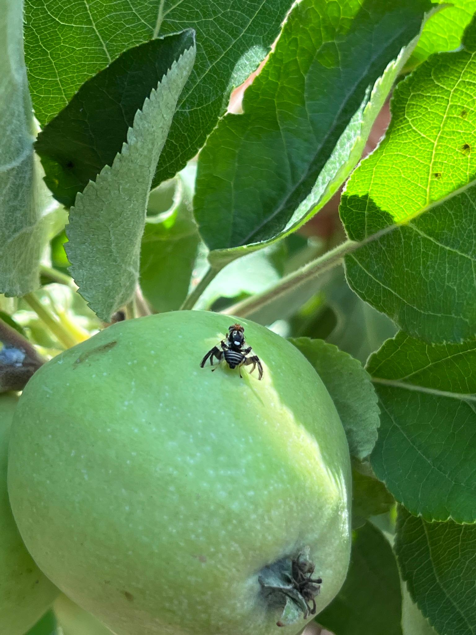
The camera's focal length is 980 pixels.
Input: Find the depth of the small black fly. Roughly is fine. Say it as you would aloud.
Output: ten centimetres
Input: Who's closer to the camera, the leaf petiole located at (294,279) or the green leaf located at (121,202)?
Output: the green leaf
